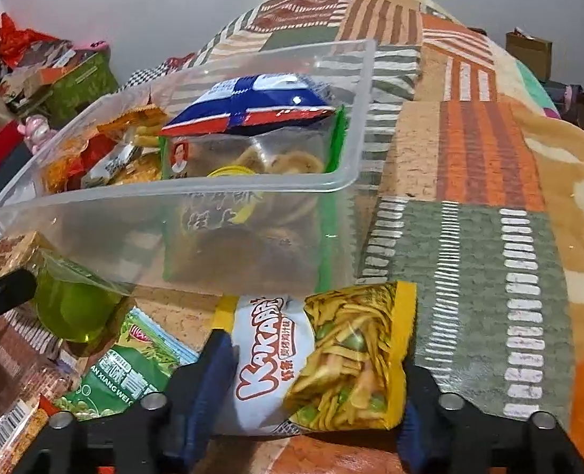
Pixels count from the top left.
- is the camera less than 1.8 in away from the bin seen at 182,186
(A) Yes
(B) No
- (B)
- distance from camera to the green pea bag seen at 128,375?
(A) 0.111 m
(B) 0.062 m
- (A)
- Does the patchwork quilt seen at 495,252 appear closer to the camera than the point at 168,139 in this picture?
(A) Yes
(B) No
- (A)
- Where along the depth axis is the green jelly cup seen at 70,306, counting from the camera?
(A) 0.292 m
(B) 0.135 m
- (B)
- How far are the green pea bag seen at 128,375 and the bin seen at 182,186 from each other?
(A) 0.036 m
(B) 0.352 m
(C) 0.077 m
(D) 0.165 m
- (C)
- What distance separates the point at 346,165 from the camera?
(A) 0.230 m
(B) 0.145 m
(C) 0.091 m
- (C)
